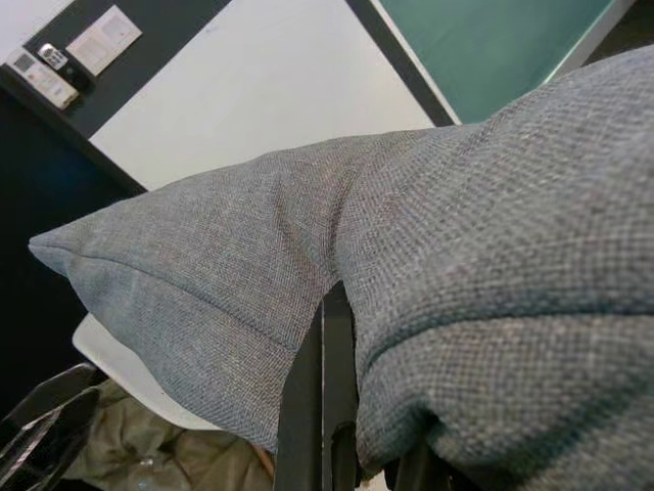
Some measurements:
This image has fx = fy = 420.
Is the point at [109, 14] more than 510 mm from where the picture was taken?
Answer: yep
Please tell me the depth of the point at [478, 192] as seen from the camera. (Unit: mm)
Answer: 67 mm
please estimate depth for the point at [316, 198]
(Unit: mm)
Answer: 126 mm
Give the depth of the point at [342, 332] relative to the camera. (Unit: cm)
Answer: 8.1 cm
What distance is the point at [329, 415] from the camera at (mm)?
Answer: 70 mm
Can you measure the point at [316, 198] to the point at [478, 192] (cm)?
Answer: 6.5 cm
